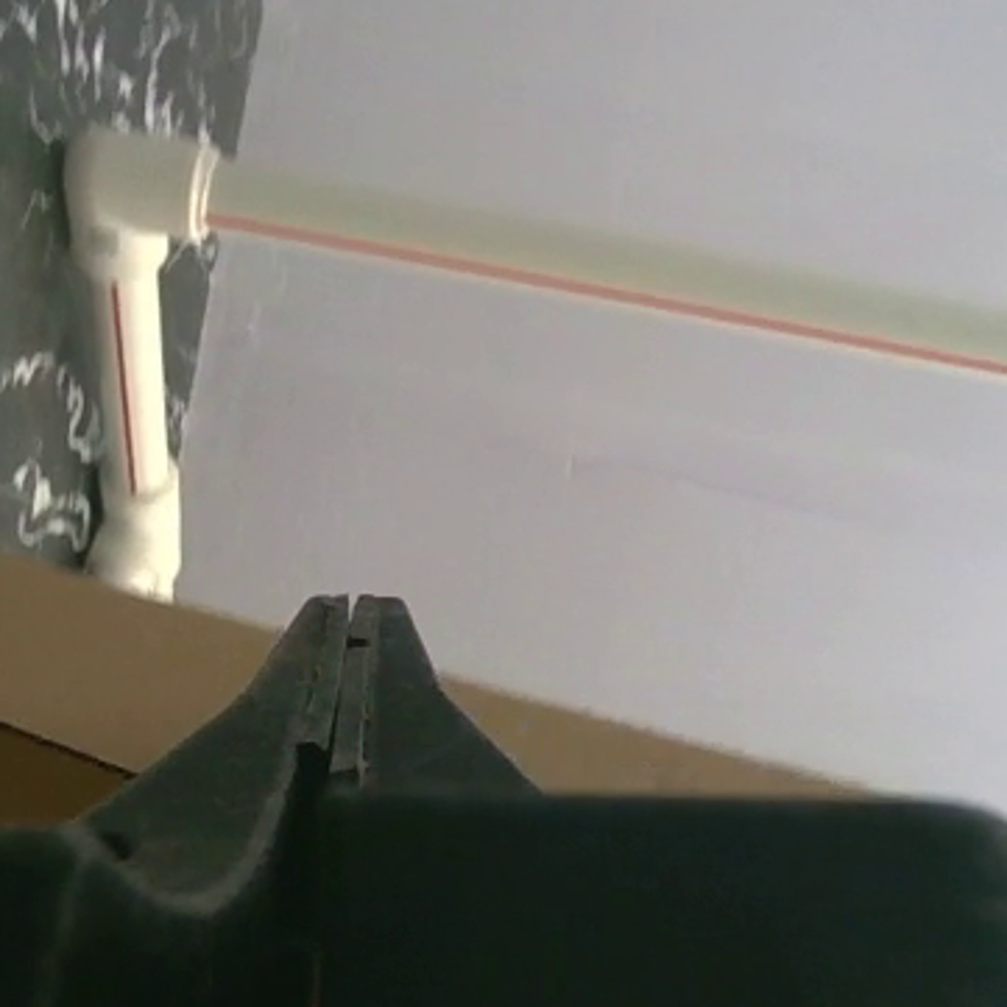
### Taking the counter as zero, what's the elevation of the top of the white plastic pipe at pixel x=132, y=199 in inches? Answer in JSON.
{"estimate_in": 1.7}

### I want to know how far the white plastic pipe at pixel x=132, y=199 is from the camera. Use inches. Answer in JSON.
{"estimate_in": 15.6}

